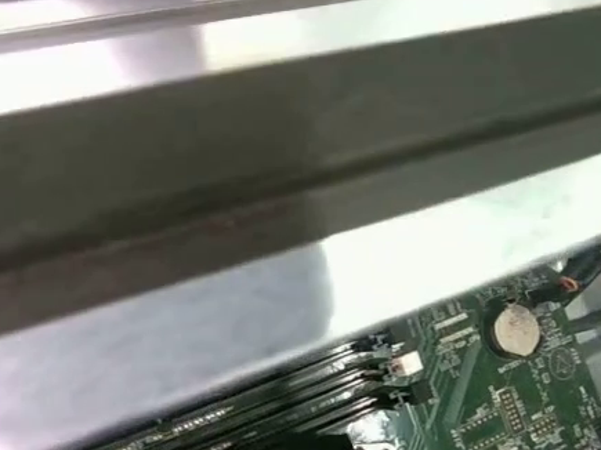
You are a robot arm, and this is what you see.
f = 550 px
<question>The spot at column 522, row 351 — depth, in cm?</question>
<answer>Around 20.7 centimeters</answer>
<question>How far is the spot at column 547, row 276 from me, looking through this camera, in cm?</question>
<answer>Around 21.8 centimeters</answer>
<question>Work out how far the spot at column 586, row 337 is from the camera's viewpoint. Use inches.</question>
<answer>Around 9.6 inches</answer>
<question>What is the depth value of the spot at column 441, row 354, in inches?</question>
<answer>Around 8.0 inches</answer>
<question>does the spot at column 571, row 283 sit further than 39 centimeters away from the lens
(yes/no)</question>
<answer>No</answer>
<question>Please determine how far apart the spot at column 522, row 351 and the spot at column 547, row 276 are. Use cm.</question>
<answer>Around 3.2 centimeters</answer>
